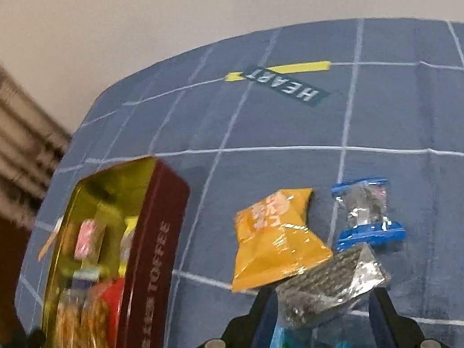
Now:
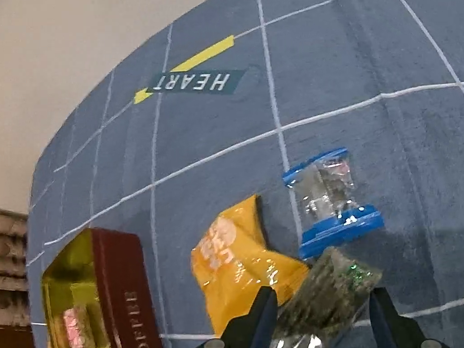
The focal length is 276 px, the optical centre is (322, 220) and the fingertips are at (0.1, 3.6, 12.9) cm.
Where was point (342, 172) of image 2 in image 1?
[380, 195]
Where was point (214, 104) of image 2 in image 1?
[296, 109]
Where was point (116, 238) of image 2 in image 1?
[173, 176]
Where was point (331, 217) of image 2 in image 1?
[367, 224]
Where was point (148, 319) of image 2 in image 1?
[169, 252]
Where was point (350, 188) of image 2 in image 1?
[383, 209]
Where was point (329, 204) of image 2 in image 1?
[368, 214]
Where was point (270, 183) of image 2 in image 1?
[323, 185]
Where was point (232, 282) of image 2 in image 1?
[270, 243]
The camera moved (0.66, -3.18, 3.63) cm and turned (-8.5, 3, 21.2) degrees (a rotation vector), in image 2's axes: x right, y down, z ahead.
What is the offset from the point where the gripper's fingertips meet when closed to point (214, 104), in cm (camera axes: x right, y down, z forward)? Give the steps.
In image 1: (296, 109)
Lens distortion: too large to triangulate
Estimated depth ≈ 20.1 cm
Right of the camera ≈ -8.9 cm
Down from the camera ≈ -9.6 cm
From the fingertips = (right, down, depth) - fingertips = (-8.9, -9.6, 20.1) - (0.1, 3.6, 12.9) = (-9.0, -13.2, 7.2) cm
Between the fingers? no
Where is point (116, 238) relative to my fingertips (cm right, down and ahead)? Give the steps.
In image 1: (173, 176)
Lens distortion: large, but it has little effect on this depth
With the camera's turn undone = (173, 176) rotated by (8.5, -3, -21.2) degrees = (137, 195)
Shift in y = 195 - 238 = -43 px
Pixels from centre = 195 - 220 = -25 px
Depth = (focal length × move down - pixels from centre × move ahead) / shift = (276 × (-3.18) - (-25) × 3.63) / (-43) = (-877.68 - (-90.75)) / (-43) = -786.93 / (-43) = 18.3 cm
Right of the camera ≈ -17.2 cm
Down from the camera ≈ 1.5 cm
From the fingertips = (right, down, depth) - fingertips = (-17.2, 1.5, 18.3) - (0.1, 3.6, 12.9) = (-17.3, -2.1, 5.4) cm
Between the fingers? no
